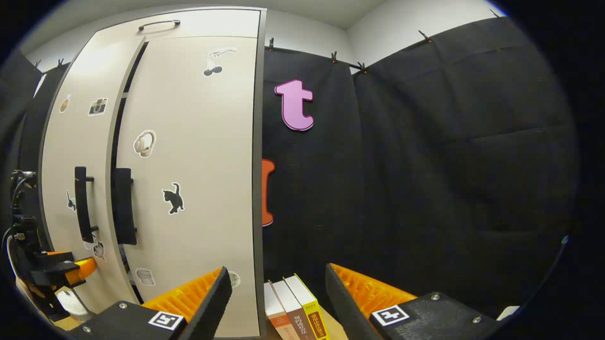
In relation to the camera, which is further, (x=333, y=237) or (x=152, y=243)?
(x=333, y=237)

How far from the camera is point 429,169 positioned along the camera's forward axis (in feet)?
2.878

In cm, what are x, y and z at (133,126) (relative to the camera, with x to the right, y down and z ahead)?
(-30.2, -9.5, 26.7)

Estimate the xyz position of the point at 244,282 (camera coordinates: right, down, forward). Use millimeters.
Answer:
(-105, 252, 331)

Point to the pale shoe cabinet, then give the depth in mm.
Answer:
[196, 206], 309 mm

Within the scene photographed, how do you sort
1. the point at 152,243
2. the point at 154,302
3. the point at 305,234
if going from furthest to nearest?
1. the point at 305,234
2. the point at 152,243
3. the point at 154,302

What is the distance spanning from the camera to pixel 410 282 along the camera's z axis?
78.4cm

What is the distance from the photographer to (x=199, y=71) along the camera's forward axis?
33.5 cm

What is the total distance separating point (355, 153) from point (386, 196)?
0.328m

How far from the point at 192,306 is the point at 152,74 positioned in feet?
1.485

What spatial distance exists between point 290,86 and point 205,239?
1.026 m

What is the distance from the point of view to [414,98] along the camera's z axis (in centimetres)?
97.2

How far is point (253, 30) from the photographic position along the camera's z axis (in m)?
0.407

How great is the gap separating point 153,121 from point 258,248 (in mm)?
335

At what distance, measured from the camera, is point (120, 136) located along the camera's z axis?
253 mm

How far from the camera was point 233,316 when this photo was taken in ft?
1.021

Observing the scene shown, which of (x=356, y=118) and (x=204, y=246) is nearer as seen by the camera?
(x=204, y=246)

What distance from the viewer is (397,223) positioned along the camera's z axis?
3.191 feet
